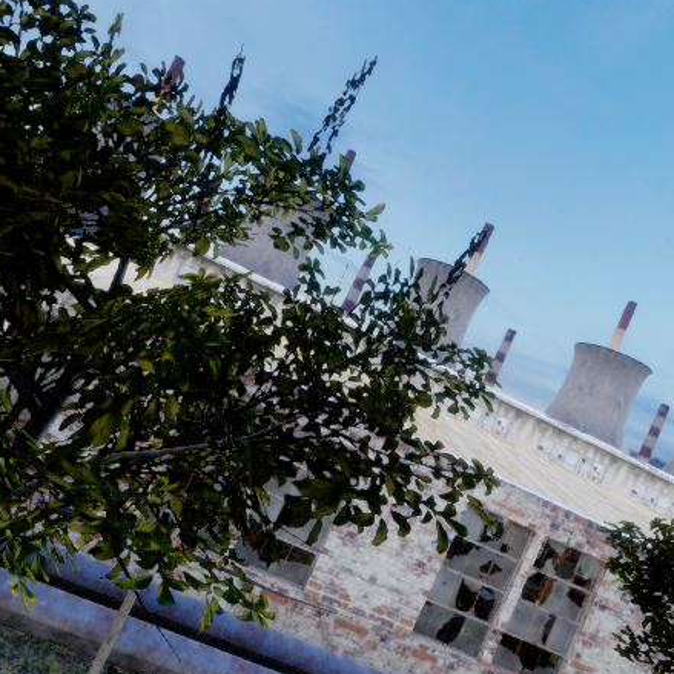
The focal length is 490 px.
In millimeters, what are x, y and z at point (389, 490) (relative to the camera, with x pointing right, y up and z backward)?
(320, -904, -2866)

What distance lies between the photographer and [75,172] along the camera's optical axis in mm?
3283

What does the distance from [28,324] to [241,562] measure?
7.40ft

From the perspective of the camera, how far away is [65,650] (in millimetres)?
8059

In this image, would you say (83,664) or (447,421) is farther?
(447,421)

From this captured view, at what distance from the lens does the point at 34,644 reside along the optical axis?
26.1 feet

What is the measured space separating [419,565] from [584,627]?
4.18 m

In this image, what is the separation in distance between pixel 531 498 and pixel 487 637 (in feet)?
10.7

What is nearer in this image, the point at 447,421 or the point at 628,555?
the point at 628,555

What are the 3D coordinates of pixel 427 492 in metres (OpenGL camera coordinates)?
(2.03, -3.40, -10.61)

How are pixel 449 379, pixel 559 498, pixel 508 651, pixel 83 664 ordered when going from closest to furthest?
pixel 449 379, pixel 83 664, pixel 559 498, pixel 508 651

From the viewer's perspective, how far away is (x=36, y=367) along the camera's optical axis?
11.5 feet

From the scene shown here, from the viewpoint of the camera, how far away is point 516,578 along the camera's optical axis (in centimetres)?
1070

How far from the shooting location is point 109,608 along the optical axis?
7379mm

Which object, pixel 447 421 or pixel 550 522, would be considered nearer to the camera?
pixel 550 522

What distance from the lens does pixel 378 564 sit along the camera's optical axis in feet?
34.6

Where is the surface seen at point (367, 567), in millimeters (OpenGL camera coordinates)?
(713, -4955, -10528)

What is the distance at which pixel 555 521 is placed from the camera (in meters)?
10.8

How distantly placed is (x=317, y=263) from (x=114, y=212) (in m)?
3.42

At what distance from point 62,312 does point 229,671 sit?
590 cm

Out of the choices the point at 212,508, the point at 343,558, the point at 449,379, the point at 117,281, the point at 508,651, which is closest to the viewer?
the point at 212,508

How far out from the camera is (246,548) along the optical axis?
13.7m

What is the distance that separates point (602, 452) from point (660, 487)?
5.36m
